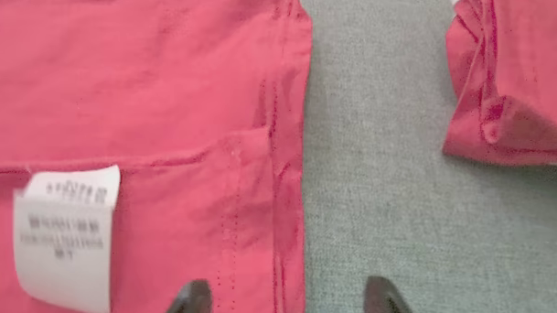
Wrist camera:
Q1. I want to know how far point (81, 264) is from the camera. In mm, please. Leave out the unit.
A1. 123

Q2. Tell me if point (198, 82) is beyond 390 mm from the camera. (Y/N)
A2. N

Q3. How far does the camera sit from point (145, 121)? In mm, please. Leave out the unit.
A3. 185

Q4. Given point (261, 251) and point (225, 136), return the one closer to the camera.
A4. point (261, 251)

